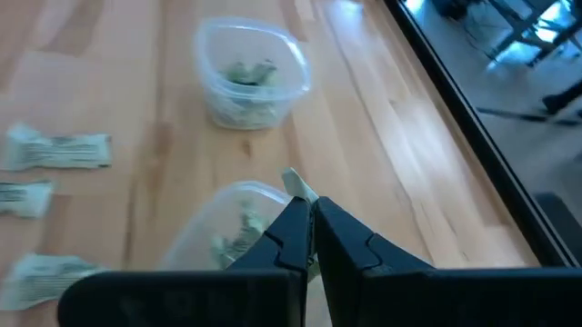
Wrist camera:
- What is the depth value of pixel <166, 85> in centimetres? Tell me briefly.
- Maybe 25.7 centimetres.
- Next: pixel <477, 286> or pixel <81, 25>, which is closer to the camera? Answer in a sentence.
- Pixel <477, 286> is the nearer one.
- How far is pixel <482, 61> from where the picture was taken in centimetres? Tell me briefly.
- Close to 264.2 centimetres.
